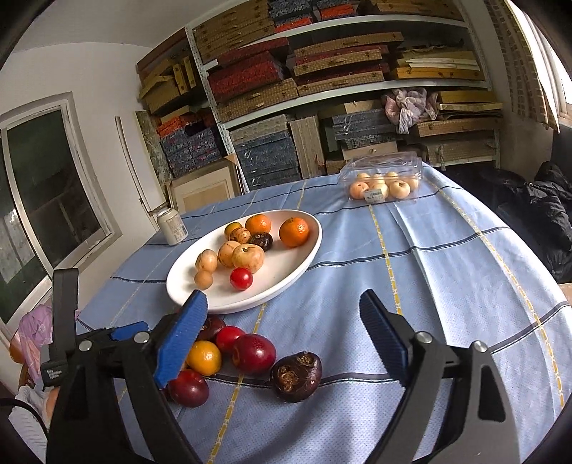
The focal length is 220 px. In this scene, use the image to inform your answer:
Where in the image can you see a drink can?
[172,226]

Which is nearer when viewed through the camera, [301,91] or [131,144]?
[301,91]

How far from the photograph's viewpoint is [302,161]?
135.8 centimetres

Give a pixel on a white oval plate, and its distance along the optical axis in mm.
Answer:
(304, 264), 248 mm

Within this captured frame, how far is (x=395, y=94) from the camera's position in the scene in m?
0.995

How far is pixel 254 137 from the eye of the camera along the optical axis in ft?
4.360

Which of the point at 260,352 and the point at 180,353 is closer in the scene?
the point at 180,353

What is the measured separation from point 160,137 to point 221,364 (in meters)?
1.864

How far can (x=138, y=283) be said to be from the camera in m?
0.408

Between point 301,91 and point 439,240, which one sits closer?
point 439,240

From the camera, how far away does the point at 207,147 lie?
145.9 cm

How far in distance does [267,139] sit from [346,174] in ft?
3.389

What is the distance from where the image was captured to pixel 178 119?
1414 mm

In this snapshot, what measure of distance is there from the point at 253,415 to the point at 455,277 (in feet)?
0.825

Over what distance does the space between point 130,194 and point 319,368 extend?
1.642 meters

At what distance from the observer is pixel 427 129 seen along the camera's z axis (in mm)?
908

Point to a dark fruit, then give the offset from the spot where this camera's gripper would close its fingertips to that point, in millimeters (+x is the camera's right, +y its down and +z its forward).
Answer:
(297, 376), offset (11, 77, 21)

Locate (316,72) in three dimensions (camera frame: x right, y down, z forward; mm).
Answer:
(203, -967, 1032)

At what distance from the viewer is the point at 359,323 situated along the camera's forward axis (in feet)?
0.643

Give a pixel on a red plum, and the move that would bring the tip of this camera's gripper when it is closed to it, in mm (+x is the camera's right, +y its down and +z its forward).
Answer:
[254, 353], offset (-26, 66, 39)

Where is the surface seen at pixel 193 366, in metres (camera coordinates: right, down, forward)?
(-0.087, 0.128, 0.175)
